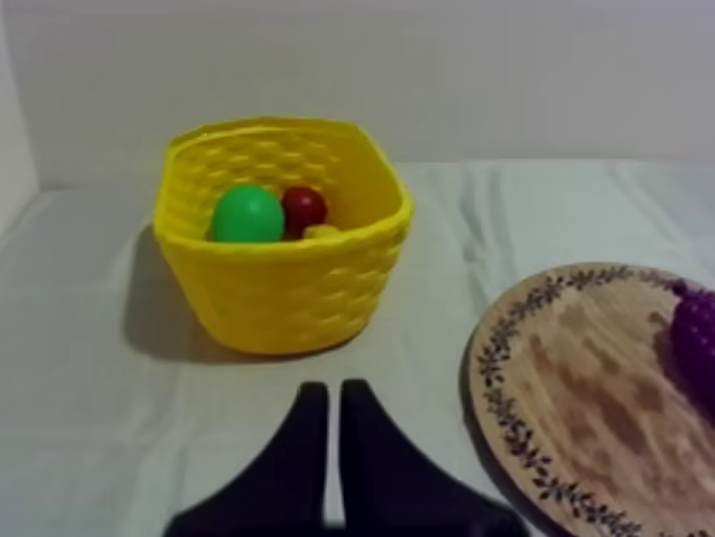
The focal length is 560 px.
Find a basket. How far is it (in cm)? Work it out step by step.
Pixel: (283, 286)
Edge pixels: (156, 237), (406, 237)
Size in pixels = 406 - 156 = 250 px
Real size ≈ 18.2 cm
Depth = focal length × real size / size in pixels = 560 × 18.2 / 250 = 40.8 cm
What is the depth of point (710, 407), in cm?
34.5
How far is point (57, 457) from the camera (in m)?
0.361
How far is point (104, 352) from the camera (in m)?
0.455
